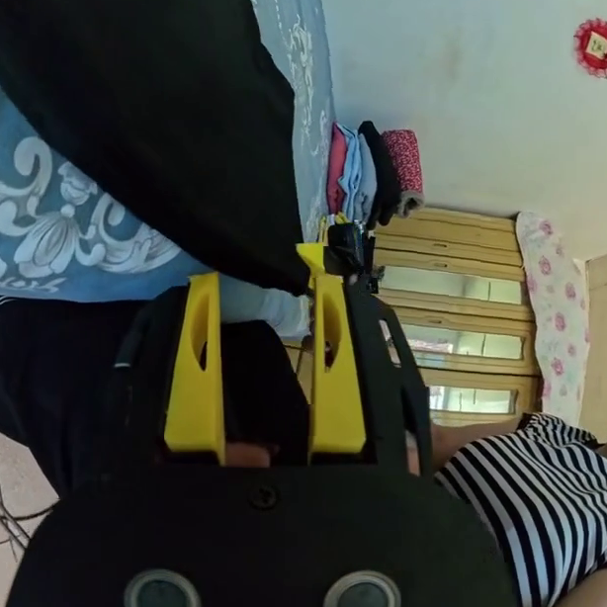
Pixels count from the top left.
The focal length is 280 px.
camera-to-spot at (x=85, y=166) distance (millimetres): 90
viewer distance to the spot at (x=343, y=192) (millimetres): 1057
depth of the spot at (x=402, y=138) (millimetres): 1066
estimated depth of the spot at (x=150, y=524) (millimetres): 39
